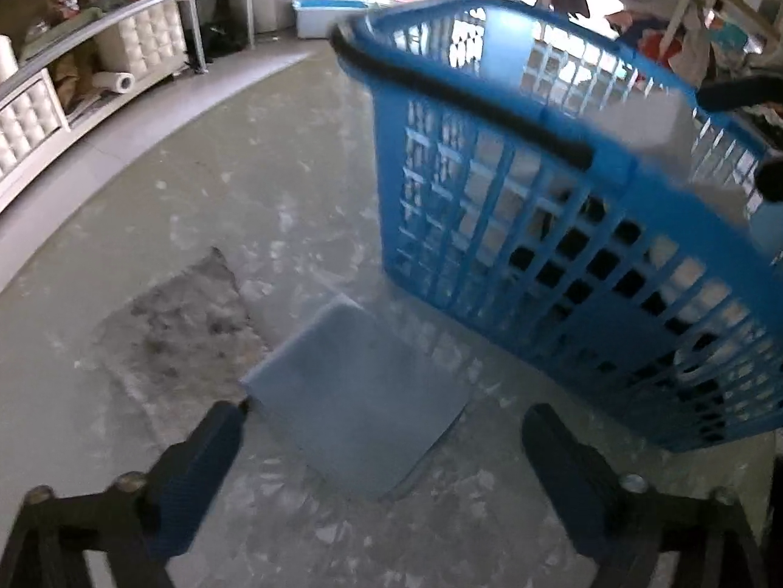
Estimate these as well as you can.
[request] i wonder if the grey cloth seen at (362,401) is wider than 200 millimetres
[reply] No
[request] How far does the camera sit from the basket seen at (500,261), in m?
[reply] About 0.13 metres.
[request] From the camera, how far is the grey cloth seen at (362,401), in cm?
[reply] 16 centimetres, roughly.
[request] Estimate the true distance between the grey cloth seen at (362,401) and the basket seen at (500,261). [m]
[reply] approx 0.09 metres
